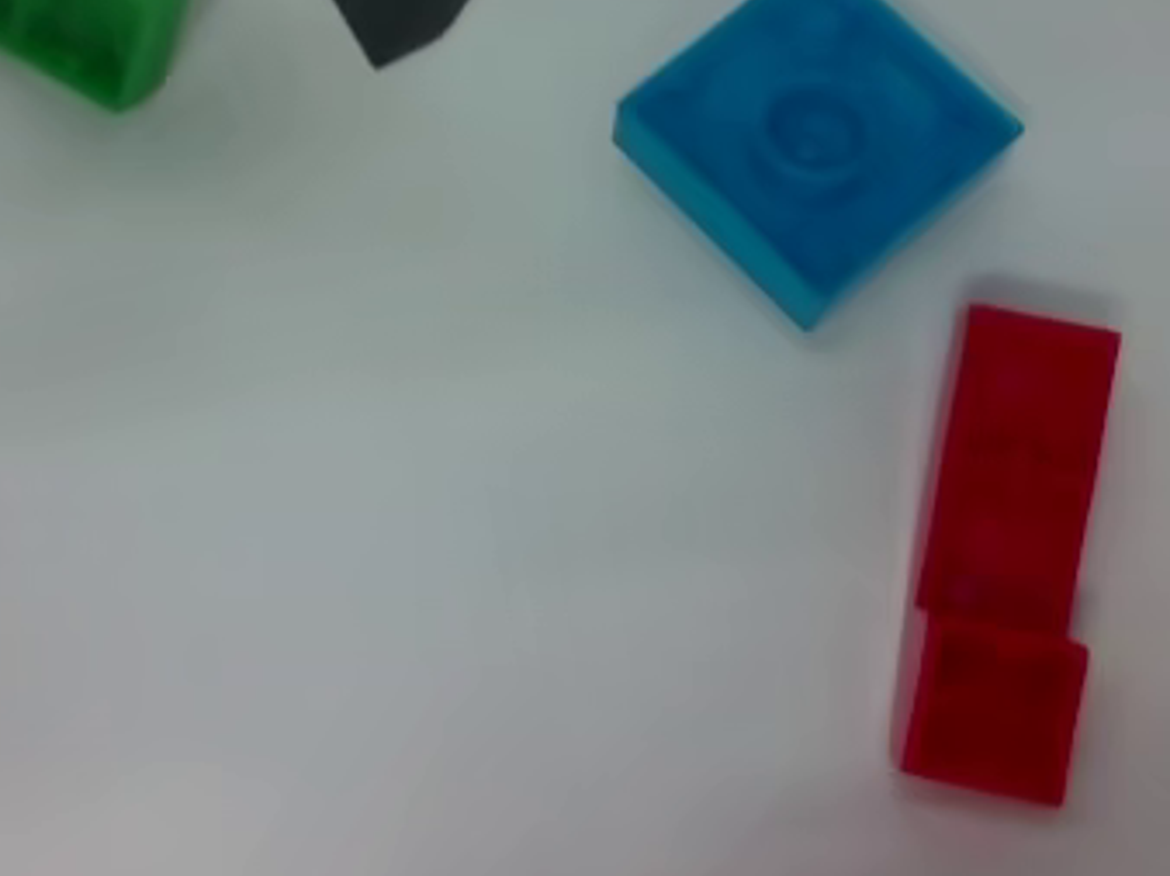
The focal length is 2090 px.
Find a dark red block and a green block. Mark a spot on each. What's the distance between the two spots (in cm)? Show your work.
Dark red block: pixel (1033, 386), depth: about 21.6 cm
Green block: pixel (84, 5), depth: about 23.3 cm
Difference across the image: about 10.9 cm
Depth difference = 23.3 - 21.6 = 1.7 cm
Distance = sqrt(difference across the image^2 + depth difference^2) = sqrt(10.9^2 + 1.7^2) = 11.0 cm
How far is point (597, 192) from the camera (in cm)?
23.6
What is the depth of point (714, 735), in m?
0.212
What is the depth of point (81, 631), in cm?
21.5
